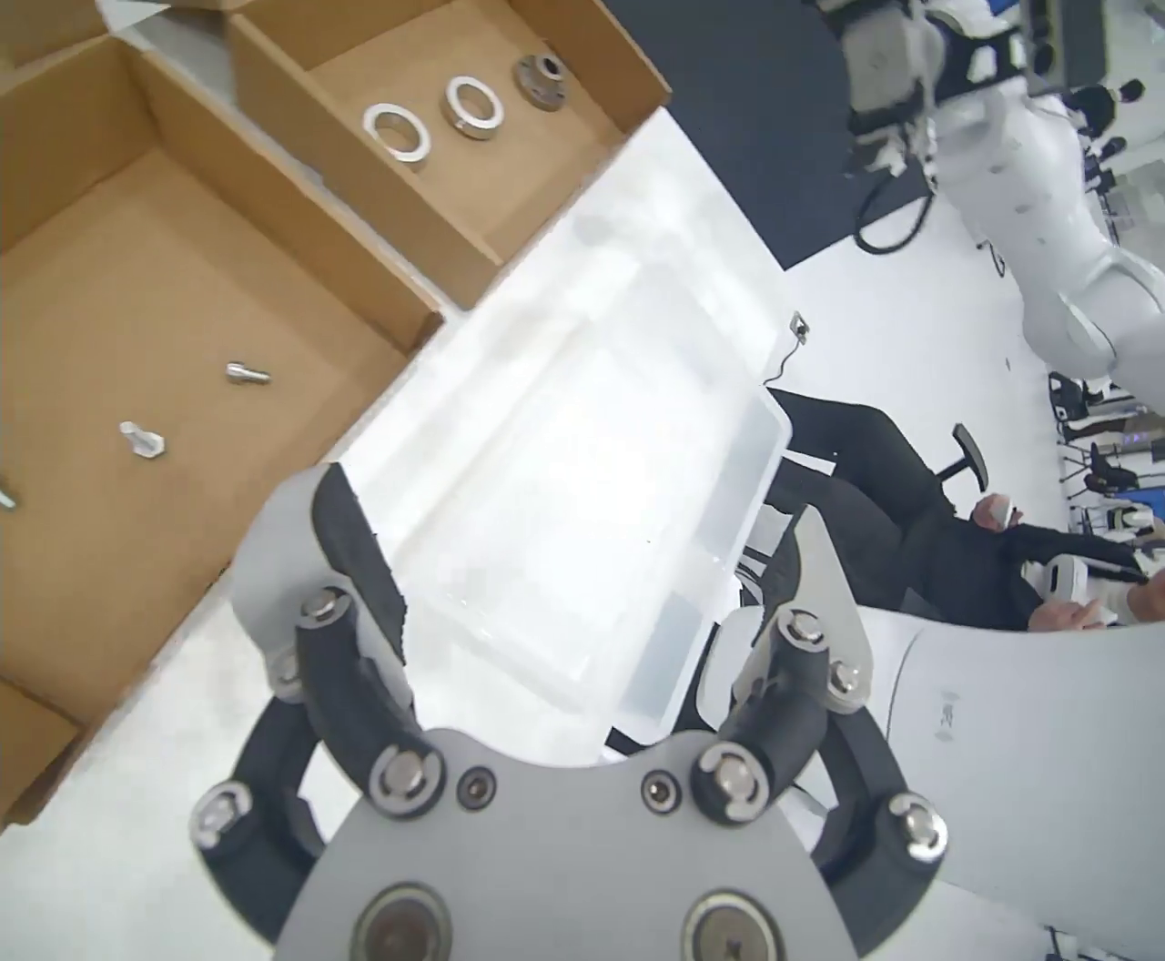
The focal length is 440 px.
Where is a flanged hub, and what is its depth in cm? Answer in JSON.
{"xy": [541, 70], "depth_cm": 38.7}
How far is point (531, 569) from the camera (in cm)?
34.6
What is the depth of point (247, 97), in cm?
26.3
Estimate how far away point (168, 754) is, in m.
0.221
